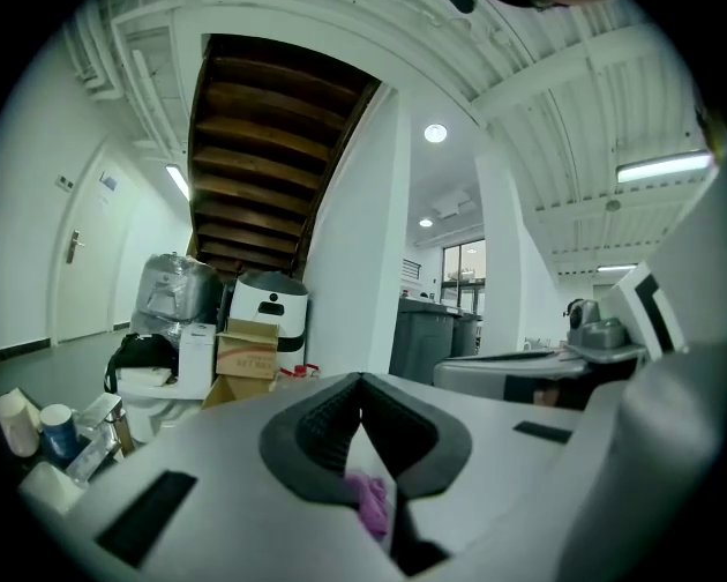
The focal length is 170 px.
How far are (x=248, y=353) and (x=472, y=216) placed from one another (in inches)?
287.83

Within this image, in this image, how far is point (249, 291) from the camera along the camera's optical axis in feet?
3.240

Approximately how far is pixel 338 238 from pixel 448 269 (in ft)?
21.751

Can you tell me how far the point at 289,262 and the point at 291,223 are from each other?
56.5 centimetres

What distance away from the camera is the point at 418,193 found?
5339mm

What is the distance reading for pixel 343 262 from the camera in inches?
38.61

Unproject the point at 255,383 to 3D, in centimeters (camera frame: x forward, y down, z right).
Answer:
(80.6, 51.7, -59.3)

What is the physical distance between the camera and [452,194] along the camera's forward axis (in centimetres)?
501.8

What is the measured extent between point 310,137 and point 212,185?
1.002m

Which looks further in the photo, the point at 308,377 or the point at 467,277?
the point at 467,277

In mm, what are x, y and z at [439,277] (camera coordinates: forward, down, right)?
(6749, -534, 3062)

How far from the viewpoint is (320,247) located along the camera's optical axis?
1657 millimetres

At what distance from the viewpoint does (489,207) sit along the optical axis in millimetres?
1057

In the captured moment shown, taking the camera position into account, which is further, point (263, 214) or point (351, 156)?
point (263, 214)

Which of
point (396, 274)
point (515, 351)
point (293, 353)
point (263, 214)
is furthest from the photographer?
point (263, 214)

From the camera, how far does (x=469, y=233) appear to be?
6090 millimetres

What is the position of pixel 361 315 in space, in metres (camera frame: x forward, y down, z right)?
(0.686, 0.099, -0.007)

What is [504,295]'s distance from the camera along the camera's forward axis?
0.919 meters

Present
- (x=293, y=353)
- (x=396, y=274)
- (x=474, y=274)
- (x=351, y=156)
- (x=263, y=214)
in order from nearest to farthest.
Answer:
(x=396, y=274), (x=293, y=353), (x=351, y=156), (x=263, y=214), (x=474, y=274)

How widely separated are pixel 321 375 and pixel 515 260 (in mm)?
1399

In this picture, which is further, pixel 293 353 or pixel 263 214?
pixel 263 214

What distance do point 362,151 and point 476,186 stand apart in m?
5.250

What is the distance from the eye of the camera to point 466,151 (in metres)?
3.306
